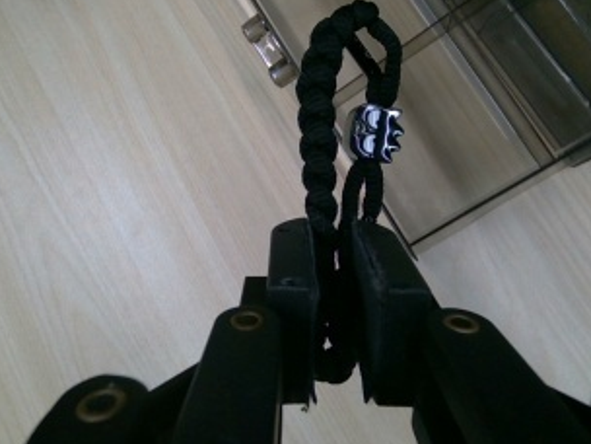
Measured from the camera, the spot at (197, 141) is 21.9 cm away.
Between the silver bead near (376, 133) and the spot at (195, 74), the one lying at greater depth is the spot at (195, 74).
From where the picture was taken, the spot at (181, 78) is about 22.4 cm away.
From the lens, the spot at (240, 73) is about 22.2 cm away.
The spot at (523, 139) is at a depth of 21.1 cm.
